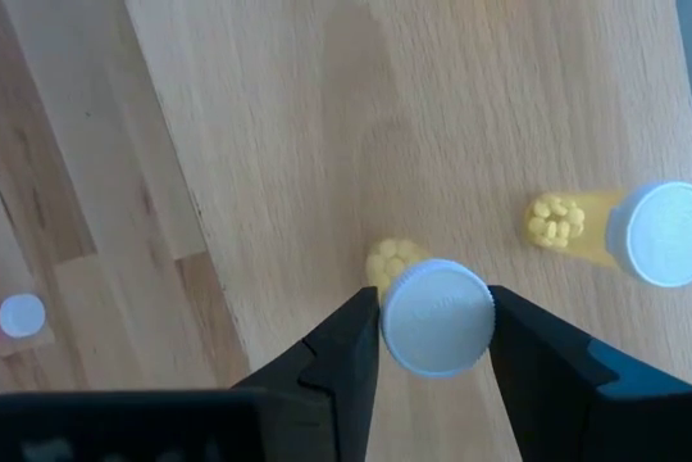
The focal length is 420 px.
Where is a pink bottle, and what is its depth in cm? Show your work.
Pixel: (13, 318)
Opposite edges: (10, 296), (14, 338)
Size in pixels = sqrt((14 - 10)**2 + (338 - 296)**2) = 42 px
Real size ~ 2.8 cm
Distance = focal length * real size / size in pixels = 420 * 2.8 / 42 = 28.0 cm
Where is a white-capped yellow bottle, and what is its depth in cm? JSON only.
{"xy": [642, 231], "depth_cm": 10.0}
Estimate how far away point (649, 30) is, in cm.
16.0
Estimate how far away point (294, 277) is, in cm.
15.0
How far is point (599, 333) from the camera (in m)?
0.171
